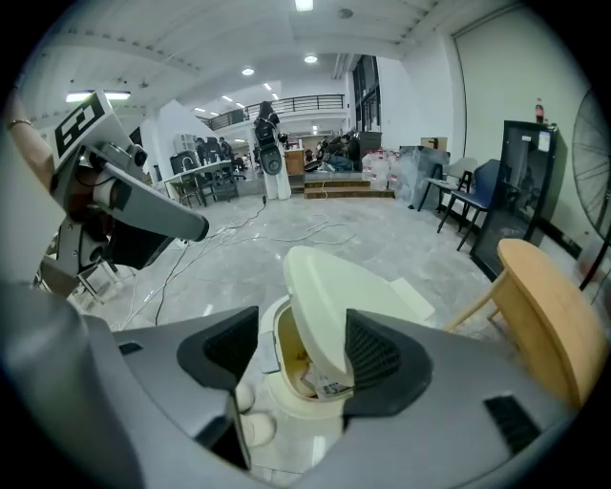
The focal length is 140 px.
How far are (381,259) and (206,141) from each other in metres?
3.940

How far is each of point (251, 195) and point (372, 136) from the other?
2.806 metres

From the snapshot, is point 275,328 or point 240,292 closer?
point 275,328

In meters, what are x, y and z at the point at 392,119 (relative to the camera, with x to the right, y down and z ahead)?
(1.937, -2.642, 2.274)

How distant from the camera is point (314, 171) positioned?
2830 mm

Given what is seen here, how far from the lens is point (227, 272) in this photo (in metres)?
0.928

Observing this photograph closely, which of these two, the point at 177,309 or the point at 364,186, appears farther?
the point at 364,186

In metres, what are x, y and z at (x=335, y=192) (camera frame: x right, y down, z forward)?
(0.496, -0.762, 2.150)

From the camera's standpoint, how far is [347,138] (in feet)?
8.638

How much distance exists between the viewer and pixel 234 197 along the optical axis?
9.329 feet

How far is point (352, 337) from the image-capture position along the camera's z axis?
0.218 ft

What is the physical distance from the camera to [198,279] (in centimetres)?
88.0

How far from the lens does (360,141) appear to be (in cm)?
249.8

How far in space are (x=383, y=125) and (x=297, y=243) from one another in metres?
3.853

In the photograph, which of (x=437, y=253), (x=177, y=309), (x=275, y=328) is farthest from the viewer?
(x=437, y=253)

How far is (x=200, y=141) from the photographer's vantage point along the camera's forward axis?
11.167 feet

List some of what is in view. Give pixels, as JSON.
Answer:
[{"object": "lid", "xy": [334, 292]}]

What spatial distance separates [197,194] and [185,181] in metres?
0.389
